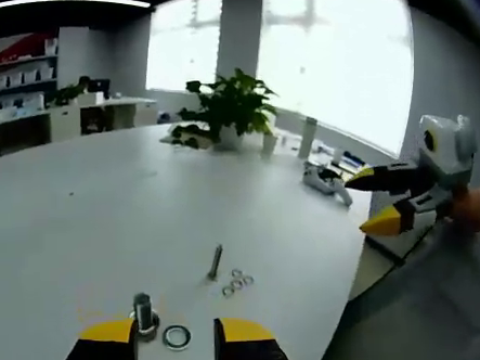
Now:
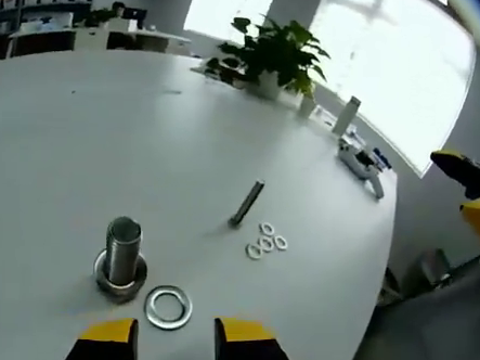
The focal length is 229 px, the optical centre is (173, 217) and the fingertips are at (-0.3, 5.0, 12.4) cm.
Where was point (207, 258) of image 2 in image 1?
[196, 303]
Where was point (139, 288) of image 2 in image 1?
[156, 330]
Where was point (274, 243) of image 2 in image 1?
[244, 281]
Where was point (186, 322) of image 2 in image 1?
[190, 344]
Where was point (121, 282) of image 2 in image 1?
[145, 327]
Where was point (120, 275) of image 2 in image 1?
[144, 324]
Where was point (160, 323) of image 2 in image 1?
[173, 347]
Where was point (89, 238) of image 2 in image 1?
[103, 306]
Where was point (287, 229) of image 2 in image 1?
[255, 267]
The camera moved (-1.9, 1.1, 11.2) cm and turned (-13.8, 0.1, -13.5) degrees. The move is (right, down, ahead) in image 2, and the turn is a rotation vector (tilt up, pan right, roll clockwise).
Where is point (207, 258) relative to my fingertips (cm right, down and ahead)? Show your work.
Match in image 1: (196, 303)
Lens distortion: small
Corrected for the turn = (196, 303) rotated by (13.8, -0.1, 13.5) degrees = (181, 247)
Parallax in x = 181 - 207 = -26 px
Pixels from centre = 181 - 173 = 8 px
Depth = (focal length * move right - pixels from centre * move ahead) / parallax = (229 * (-1.9) - 8 * 11.2) / (-26) = (-435.1 - 89.6) / (-26) = -524.7 / (-26) = 20.2 cm
Right of the camera = (x - centre x) * depth / focal length = (207 - 173) * 20.2 / 229 = 3.0 cm
Down from the camera = (y - centre y) * depth / focal length = (258 - 217) * 20.2 / 229 = 3.6 cm
Offset = (right, down, depth) - fingertips = (3.0, 3.6, 20.2) - (-0.3, 5.0, 12.4) = (3.3, -1.4, 7.8) cm
Between the fingers? no
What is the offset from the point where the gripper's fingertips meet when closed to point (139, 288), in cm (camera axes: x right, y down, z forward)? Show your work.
Match in image 1: (156, 330)
Lens distortion: too large to triangulate
Depth by eye ≈ 15.6 cm
Right of the camera ≈ -2.5 cm
Down from the camera ≈ 5.1 cm
Offset = (right, down, depth) - fingertips = (-2.5, 5.1, 15.6) - (-0.3, 5.0, 12.4) = (-2.2, 0.1, 3.2) cm
Between the fingers? no
